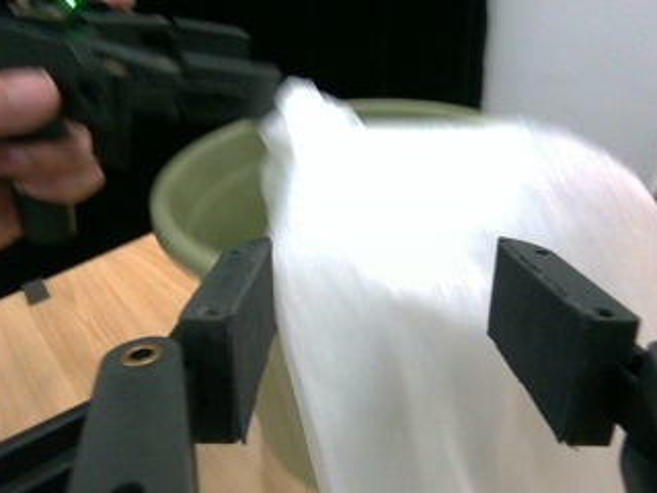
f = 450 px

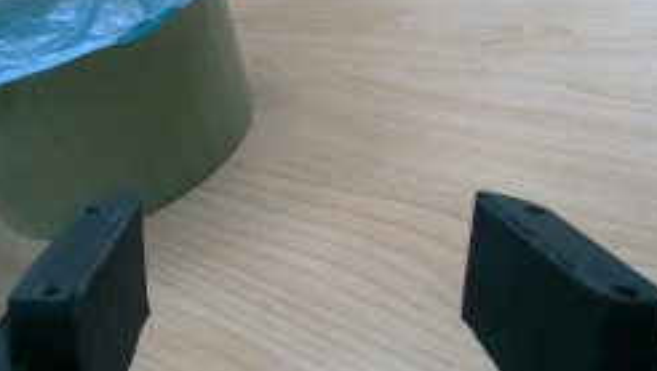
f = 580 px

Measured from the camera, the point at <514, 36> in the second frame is 0.33m away.
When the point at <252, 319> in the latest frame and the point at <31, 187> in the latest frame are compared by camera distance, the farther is the point at <31, 187> in the latest frame.
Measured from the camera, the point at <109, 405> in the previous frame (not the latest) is 0.06m away.
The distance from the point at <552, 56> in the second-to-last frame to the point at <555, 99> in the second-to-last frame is 0.16m.
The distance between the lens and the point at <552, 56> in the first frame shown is 1.63m.
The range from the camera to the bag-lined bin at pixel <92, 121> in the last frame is 0.24m.
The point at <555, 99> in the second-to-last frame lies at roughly 1.69m from the camera.
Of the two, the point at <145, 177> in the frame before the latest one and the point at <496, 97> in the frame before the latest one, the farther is the point at <496, 97> in the frame before the latest one.
